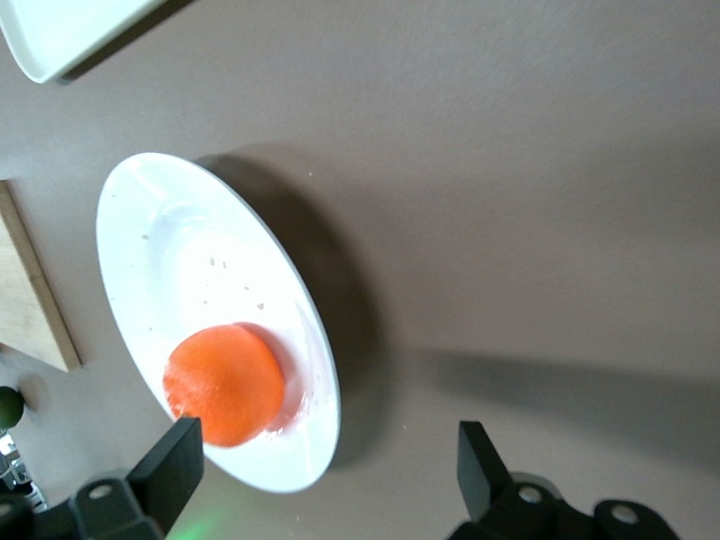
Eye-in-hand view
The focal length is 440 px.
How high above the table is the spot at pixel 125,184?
3.0 cm
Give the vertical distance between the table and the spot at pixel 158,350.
2.1 cm
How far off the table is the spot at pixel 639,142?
0.0 cm
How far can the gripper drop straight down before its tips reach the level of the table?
6.4 cm
